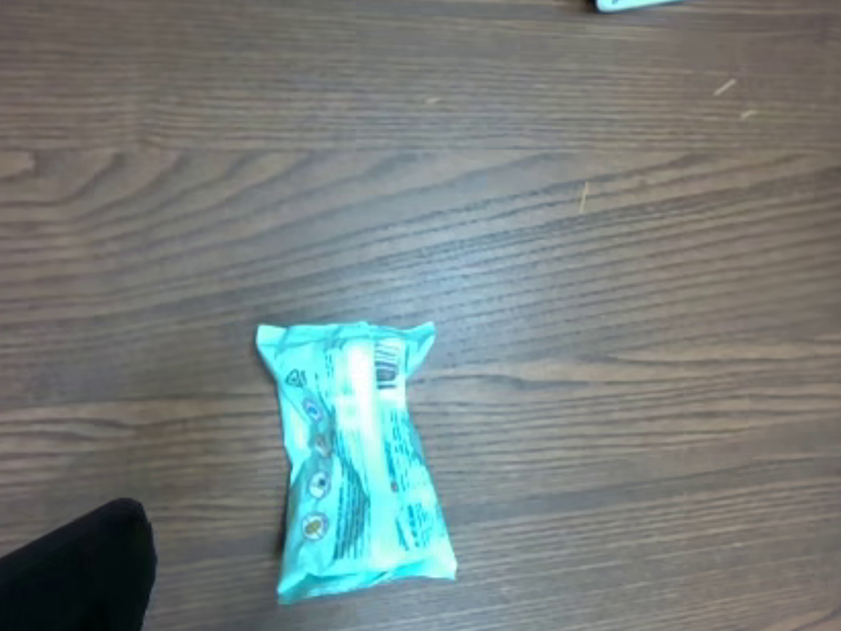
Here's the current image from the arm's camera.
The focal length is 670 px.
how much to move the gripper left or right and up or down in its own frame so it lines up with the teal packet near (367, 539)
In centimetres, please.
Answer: left: 5.6, down: 15.9
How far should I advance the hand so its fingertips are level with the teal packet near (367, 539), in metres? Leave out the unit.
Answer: 0.155
